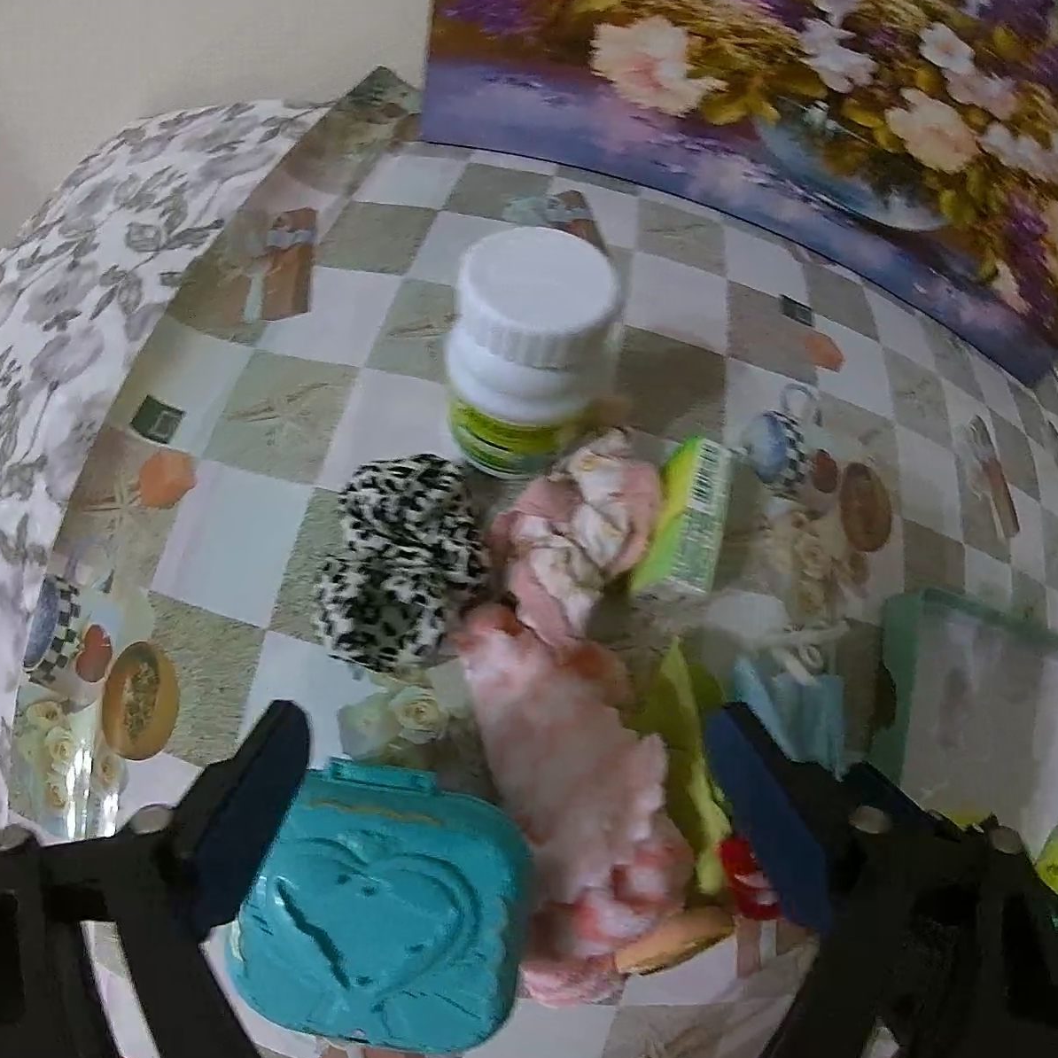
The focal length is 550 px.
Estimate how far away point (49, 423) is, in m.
0.23
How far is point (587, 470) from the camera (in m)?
0.21
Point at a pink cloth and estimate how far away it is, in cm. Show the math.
Location: (579, 528)
Edge pixels: (530, 484), (620, 573)
Apparent span = √((620 - 530)² + (573 - 484)²) = 127 px
True span ≈ 4.9 cm
Depth = focal length × true span / apparent span = 550 × 4.9 / 127 = 21.2 cm
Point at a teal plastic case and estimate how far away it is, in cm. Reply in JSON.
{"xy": [382, 920], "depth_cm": 11.0}
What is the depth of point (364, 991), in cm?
10.4
